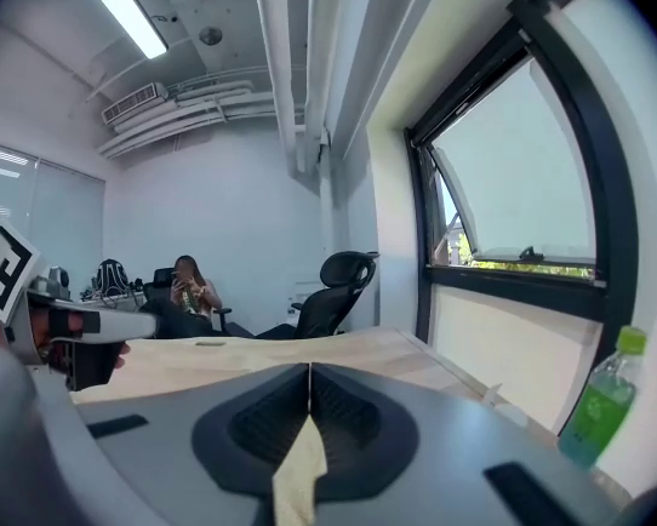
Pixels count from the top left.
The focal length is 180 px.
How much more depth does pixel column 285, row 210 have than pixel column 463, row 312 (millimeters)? 1141 mm
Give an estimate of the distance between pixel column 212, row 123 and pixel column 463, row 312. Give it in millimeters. 2771 mm
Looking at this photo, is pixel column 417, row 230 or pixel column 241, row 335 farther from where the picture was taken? Pixel column 417, row 230
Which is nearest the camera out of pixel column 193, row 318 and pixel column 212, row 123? Pixel column 193, row 318
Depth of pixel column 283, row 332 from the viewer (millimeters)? 1241 mm
